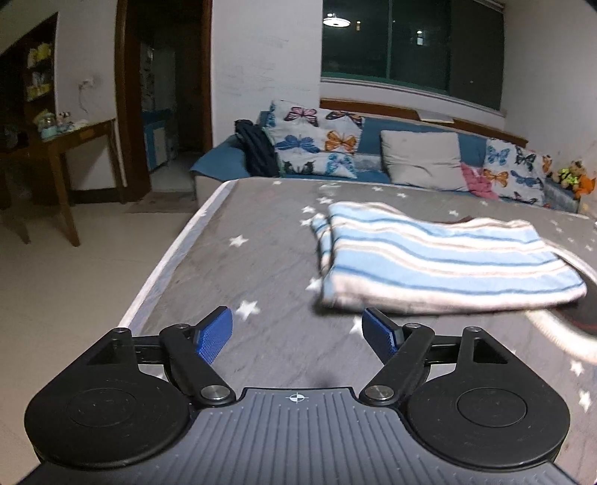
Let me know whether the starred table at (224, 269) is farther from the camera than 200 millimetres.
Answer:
yes
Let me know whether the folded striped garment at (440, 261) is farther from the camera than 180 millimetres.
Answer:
yes
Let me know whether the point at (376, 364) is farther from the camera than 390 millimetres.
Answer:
no
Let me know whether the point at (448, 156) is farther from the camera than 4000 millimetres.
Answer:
no
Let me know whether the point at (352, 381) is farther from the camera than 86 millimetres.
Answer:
yes
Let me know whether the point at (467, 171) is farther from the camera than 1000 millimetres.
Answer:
yes
